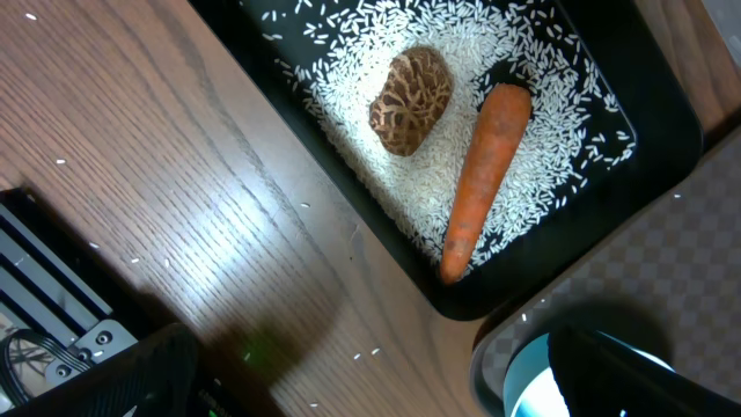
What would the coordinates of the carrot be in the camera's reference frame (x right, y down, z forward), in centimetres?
7.9, -6.1, 22.0

